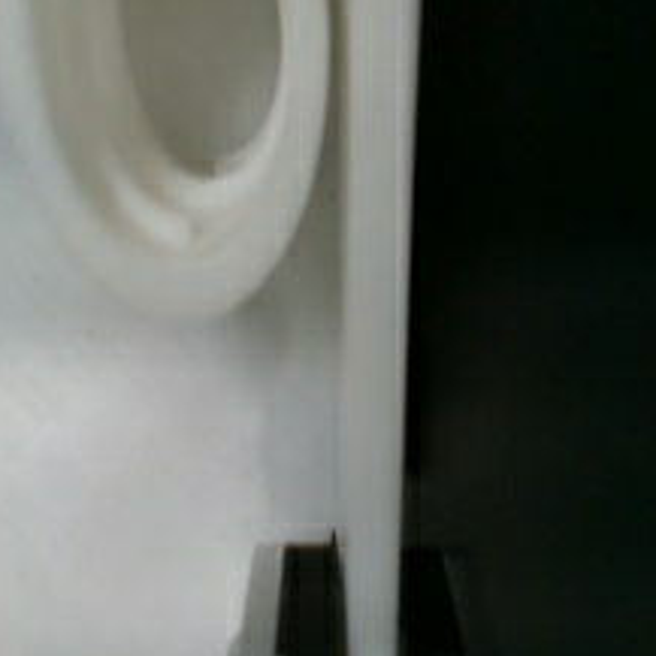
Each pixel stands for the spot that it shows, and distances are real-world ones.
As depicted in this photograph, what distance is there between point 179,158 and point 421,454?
47 mm

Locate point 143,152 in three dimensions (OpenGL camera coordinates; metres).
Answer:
(-0.029, 0.016, -0.076)

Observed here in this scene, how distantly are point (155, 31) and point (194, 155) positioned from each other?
1.2cm

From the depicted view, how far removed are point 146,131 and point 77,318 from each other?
2.3cm

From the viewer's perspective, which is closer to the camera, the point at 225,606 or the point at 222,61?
the point at 222,61

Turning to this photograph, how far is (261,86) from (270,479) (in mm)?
41

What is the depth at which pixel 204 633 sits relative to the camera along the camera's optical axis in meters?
0.10

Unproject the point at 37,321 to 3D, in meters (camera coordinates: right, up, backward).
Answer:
(-0.050, 0.001, -0.083)

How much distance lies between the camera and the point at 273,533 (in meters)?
0.09

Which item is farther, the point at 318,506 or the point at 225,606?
the point at 225,606

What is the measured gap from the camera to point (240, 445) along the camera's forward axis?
0.09 m

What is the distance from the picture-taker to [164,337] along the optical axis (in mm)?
85

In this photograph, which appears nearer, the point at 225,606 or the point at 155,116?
the point at 155,116

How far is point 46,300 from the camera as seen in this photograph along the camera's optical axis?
83mm

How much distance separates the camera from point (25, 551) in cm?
9.3

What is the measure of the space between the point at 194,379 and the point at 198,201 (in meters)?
0.02

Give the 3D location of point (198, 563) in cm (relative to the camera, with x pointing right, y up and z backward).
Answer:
(-2.6, -2.6, -9.5)

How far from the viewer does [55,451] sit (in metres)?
0.09

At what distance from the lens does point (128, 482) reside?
9.1 cm

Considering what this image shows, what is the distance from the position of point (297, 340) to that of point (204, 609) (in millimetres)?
39

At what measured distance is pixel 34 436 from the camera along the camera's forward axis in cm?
8.8
